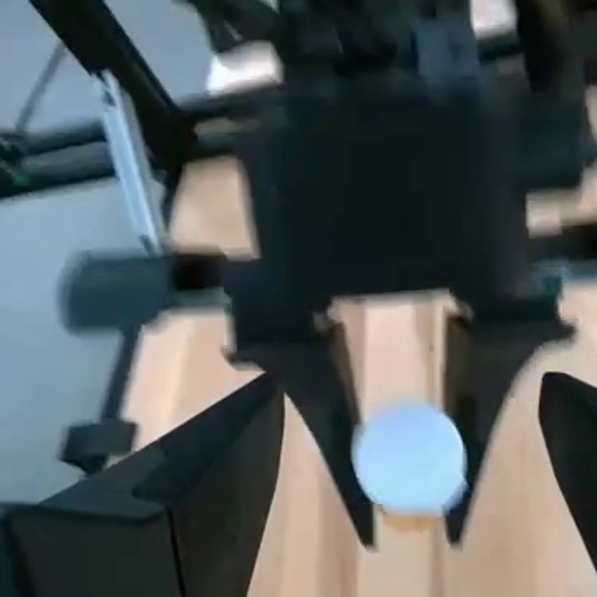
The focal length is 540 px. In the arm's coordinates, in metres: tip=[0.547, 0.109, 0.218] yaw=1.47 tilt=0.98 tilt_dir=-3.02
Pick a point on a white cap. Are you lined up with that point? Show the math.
White cap: pixel (410, 456)
Going straight down, the gripper lands at: (431, 428)
Offset right in the picture ≈ -0.004 m
Offset up in the picture ≈ -0.006 m
Picture right, in the arm's axes = (cos(yaw), sin(yaw)) = (cos(1.47), sin(1.47)) = (0.101, 0.995)
Picture up, in the arm's axes = (-sin(yaw), cos(yaw)) = (-0.995, 0.101)
Move = offset right × picture right + offset up × picture up = -0.004 × (0.101, 0.995) + (-0.006) × (-0.995, 0.101) = (0.006, -0.005) m
Goal = tip + move = (0.547, 0.109) + (0.006, -0.005) = (0.553, 0.104) m
Length of the move = √(0.006² + (-0.005)²) = 0.008 m
Lined up (within 0.02 m)? 0.008 < 0.02, so yes
